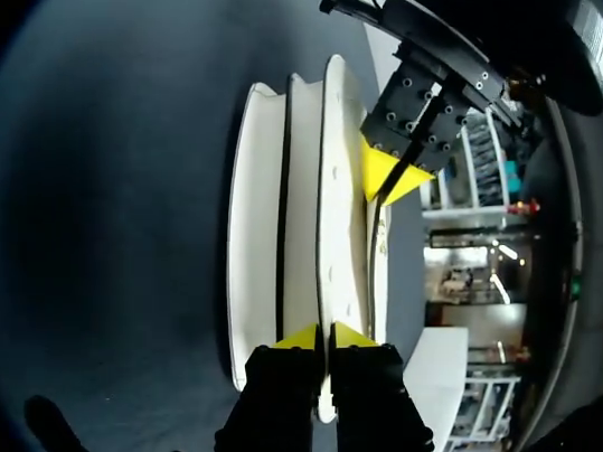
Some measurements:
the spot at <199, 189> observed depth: 11.9 centimeters
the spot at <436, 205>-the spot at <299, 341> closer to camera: The spot at <299, 341>
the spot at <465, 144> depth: 201.2 centimeters
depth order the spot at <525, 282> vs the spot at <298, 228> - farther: The spot at <525, 282>
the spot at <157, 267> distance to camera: 9.7 centimeters
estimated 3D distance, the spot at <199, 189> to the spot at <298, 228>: 5.8 centimeters
